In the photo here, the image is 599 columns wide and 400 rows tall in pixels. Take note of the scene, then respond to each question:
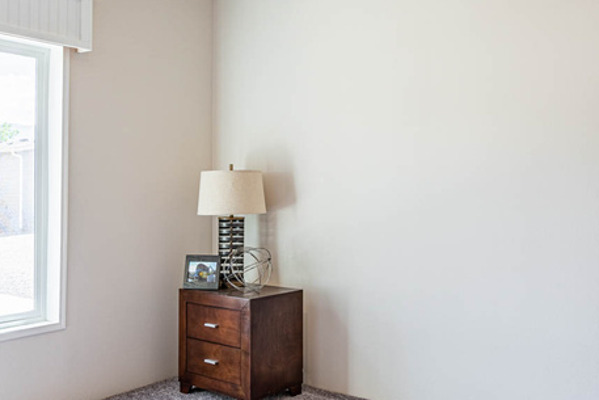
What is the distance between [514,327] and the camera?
10.2 ft

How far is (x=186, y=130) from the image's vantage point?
169 inches

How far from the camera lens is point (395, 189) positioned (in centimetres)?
354

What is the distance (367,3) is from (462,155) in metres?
1.08

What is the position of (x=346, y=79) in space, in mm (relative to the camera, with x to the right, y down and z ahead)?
(291, -720, 3736)

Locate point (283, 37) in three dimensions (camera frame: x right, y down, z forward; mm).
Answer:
(-86, -1038, 4029)

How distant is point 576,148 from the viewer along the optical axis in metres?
2.87

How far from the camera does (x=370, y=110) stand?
11.9 feet

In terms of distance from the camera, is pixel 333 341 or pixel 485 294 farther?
pixel 333 341

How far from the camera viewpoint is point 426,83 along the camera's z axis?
3.40 m

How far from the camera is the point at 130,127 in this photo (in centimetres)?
395

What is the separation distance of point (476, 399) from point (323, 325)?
103 centimetres

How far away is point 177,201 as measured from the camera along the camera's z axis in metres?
4.24

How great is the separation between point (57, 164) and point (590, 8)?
2885mm

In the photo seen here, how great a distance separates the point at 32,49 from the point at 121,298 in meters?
1.50

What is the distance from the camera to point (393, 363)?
3564 millimetres

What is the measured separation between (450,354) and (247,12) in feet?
8.28

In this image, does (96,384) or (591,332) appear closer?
(591,332)

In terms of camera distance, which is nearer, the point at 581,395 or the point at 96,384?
the point at 581,395

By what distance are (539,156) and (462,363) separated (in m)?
1.15

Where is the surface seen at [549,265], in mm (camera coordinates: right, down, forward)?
(1211, 313, 2971)
